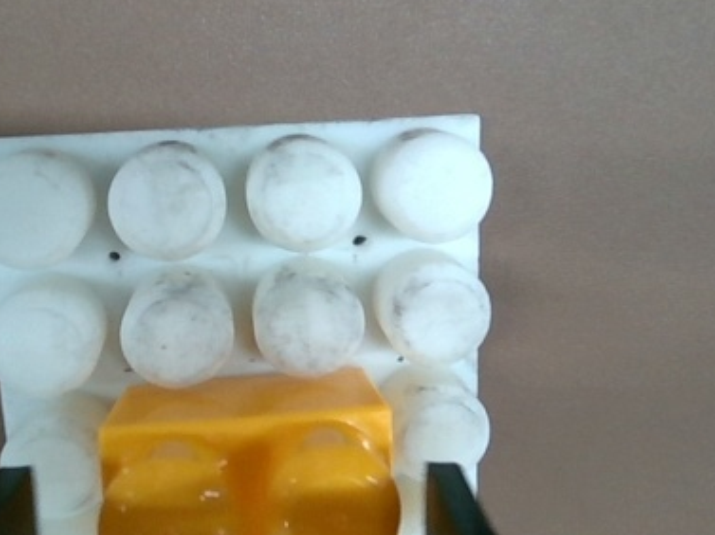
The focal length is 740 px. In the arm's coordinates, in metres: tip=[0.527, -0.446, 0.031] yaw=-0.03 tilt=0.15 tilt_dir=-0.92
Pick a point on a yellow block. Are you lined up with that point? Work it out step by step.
Yellow block: pixel (245, 477)
Going straight down, the gripper lands at: (232, 485)
Gap right in the image ≈ 0.003 m
Gap up in the image ≈ 0.009 m
Image right, in the arm's axes = (cos(yaw), sin(yaw)) = (cos(-0.03), sin(-0.03)) = (1.000, -0.030)
Image up, in the arm's axes = (-sin(yaw), cos(yaw)) = (0.030, 1.000)
Move = gap right × image right + gap up × image up = 0.003 × (1.000, -0.030) + 0.009 × (0.030, 1.000) = (0.003, 0.009) m
New position = tip + move = (0.527, -0.446) + (0.003, 0.009) = (0.530, -0.437) m
Length of the move = √(0.003² + 0.009²) = 0.009 m
Lined up (within 0.02 m)? 0.009 < 0.02, so yes
